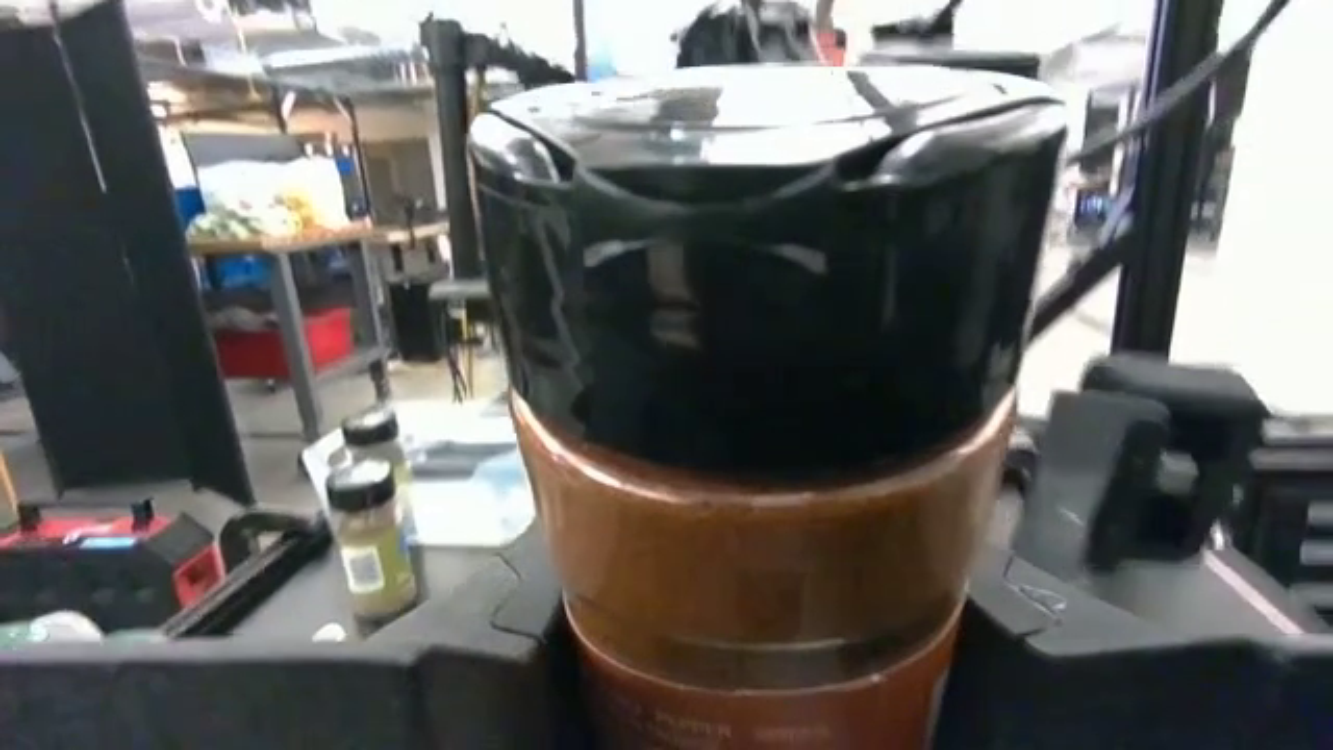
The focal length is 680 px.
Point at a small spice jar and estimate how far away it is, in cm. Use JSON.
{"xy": [363, 503], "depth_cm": 46.0}
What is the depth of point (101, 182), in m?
2.290
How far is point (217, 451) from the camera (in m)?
2.521
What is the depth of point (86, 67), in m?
2.179
